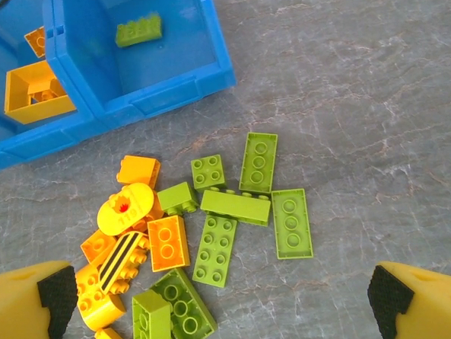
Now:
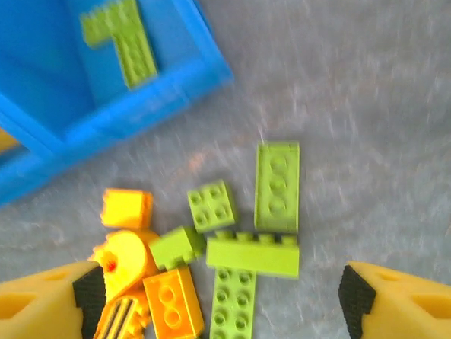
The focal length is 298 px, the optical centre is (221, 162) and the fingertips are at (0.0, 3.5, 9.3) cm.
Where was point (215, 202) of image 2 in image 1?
[212, 168]
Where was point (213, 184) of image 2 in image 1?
[212, 156]
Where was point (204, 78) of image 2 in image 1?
[217, 80]
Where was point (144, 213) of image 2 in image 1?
[152, 176]
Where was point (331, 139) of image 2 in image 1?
[300, 136]
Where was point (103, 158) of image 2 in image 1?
[122, 134]
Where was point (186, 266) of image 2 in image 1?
[182, 216]
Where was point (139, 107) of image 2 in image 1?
[165, 94]
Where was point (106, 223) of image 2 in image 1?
[120, 181]
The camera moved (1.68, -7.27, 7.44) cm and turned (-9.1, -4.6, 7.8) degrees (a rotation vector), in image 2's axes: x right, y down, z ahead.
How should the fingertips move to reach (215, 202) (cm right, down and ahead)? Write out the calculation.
Match in image 1: (212, 168)
Lens distortion: small
Corrected for the turn = (212, 168) rotated by (9.1, 4.6, -7.8) degrees = (234, 120)
Shift in y = 120 - 202 = -82 px
Pixels from centre = 120 - 162 = -42 px
Depth = (focal length × move down - pixels from centre × move ahead) / shift = (298 × (-7.27) - (-42) × 7.44) / (-82) = (-2166.46 - (-312.48)) / (-82) = -1853.98 / (-82) = 22.6 cm
Right of the camera = (x - centre x) × depth / focal length = (215 - 221) × 22.6 / 298 = -0.5 cm
Down from the camera = (y - centre y) × depth / focal length = (202 - 162) × 22.6 / 298 = 3.0 cm
From the fingertips = (right, down, depth) - fingertips = (-0.5, 3.0, 22.6) - (0.0, 3.5, 9.3) = (-0.5, -0.5, 13.3) cm
Is that point where the fingertips would close? no
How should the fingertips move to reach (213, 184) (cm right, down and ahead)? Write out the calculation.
Match in image 1: (212, 156)
Lens distortion: small
Corrected for the turn = (212, 156) rotated by (9.1, 4.6, -7.8) degrees = (232, 108)
Shift in y = 108 - 184 = -76 px
Pixels from centre = 108 - 162 = -54 px
Depth = (focal length × move down - pixels from centre × move ahead) / shift = (298 × (-7.27) - (-54) × 7.44) / (-76) = (-2166.46 - (-401.76)) / (-76) = -1764.7 / (-76) = 23.2 cm
Right of the camera = (x - centre x) × depth / focal length = (213 - 221) × 23.2 / 298 = -0.6 cm
Down from the camera = (y - centre y) × depth / focal length = (184 - 162) × 23.2 / 298 = 1.7 cm
From the fingertips = (right, down, depth) - fingertips = (-0.6, 1.7, 23.2) - (0.0, 3.5, 9.3) = (-0.6, -1.8, 13.9) cm
Is that point where the fingertips would close? no
